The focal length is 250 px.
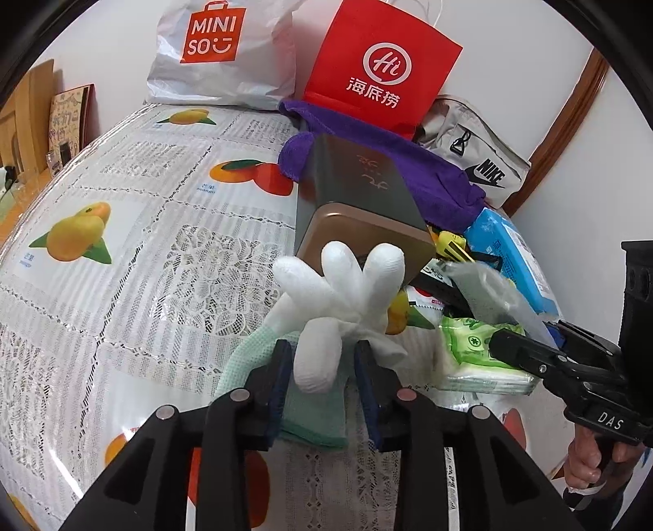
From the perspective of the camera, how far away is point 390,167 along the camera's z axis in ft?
0.62

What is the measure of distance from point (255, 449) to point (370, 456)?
0.08 metres

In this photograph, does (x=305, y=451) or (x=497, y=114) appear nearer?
(x=305, y=451)

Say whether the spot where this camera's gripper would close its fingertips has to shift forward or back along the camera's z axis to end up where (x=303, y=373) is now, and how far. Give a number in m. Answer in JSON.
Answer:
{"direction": "back", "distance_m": 0.040}

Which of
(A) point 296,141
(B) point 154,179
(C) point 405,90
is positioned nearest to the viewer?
(B) point 154,179

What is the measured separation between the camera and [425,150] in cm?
40.6

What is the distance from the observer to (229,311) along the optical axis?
13.7cm

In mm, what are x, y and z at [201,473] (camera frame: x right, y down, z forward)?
(-29, 45, 42)

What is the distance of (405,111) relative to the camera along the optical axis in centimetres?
36.7

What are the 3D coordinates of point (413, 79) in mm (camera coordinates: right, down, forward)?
(161, -362, 311)

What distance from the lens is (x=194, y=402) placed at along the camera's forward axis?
0.332ft

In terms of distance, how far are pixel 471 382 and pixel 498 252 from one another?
8.31 inches

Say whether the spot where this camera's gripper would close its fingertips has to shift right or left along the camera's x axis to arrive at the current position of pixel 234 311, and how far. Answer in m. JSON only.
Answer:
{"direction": "left", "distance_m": 0.050}

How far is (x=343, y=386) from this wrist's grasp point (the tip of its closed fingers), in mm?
24

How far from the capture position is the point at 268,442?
0.06 meters

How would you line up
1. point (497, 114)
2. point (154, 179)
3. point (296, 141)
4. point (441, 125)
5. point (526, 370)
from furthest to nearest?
point (497, 114)
point (441, 125)
point (296, 141)
point (154, 179)
point (526, 370)

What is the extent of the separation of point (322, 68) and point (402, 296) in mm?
398

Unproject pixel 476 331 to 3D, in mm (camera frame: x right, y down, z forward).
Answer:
(88, 27, 122)

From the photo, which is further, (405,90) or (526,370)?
(405,90)

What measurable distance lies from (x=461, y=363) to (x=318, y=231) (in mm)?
107

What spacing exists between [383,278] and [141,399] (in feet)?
0.43

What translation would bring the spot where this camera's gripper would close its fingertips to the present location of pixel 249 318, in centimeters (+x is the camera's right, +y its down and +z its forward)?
(-4.1, -1.5, 0.8)

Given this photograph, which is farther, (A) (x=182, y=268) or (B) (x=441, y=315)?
(B) (x=441, y=315)

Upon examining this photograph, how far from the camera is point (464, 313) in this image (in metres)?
0.20

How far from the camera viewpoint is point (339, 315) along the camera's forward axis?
11.8 centimetres

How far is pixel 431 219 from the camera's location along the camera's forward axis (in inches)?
10.73

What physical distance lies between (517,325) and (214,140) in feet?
1.10
